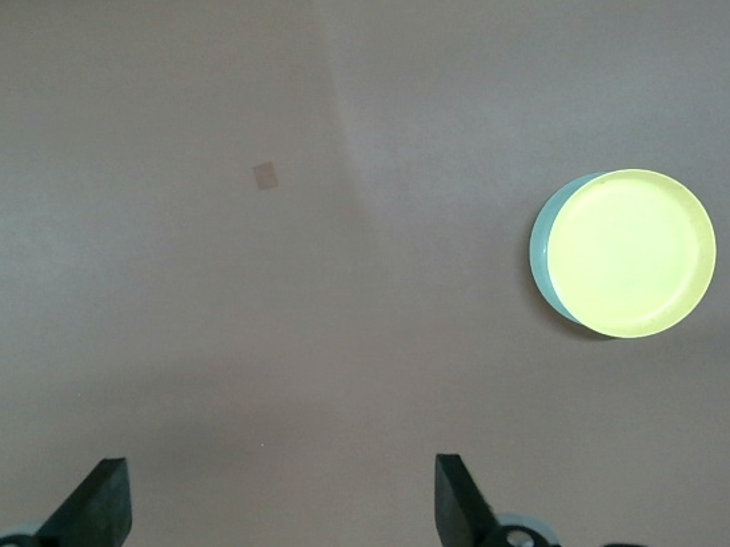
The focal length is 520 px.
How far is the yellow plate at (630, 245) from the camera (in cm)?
55.7
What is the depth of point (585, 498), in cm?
60.5
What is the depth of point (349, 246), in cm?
60.1
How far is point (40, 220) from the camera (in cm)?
60.9
